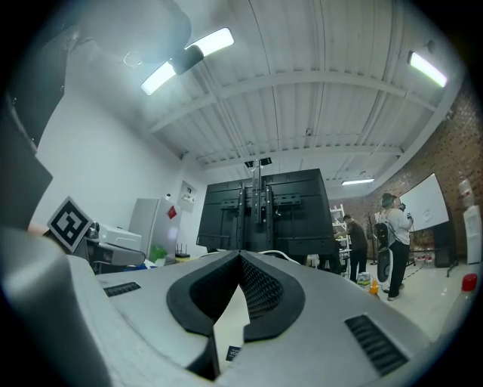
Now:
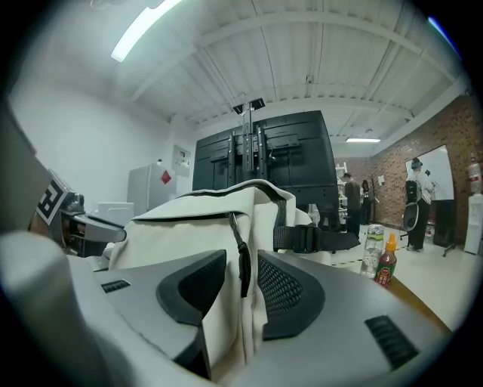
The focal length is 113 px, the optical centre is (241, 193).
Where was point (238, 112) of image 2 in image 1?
[248, 166]
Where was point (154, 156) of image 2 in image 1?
[162, 190]
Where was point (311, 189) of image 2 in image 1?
[310, 241]
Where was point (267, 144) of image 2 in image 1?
[273, 200]
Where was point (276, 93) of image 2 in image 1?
[279, 144]
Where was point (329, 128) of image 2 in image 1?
[325, 173]
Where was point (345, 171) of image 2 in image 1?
[342, 213]
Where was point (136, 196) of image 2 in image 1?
[140, 225]
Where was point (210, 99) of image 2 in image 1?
[221, 144]
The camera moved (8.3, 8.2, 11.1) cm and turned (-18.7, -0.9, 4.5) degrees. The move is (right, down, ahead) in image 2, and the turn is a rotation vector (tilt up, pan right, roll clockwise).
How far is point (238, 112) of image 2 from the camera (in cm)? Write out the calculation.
In image 1: (248, 166)
Lens distortion: too large to triangulate
Depth by eye: about 90.5 cm
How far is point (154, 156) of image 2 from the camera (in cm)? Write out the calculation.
In image 1: (162, 190)
Lens distortion: too large to triangulate
Depth by eye: about 173.0 cm
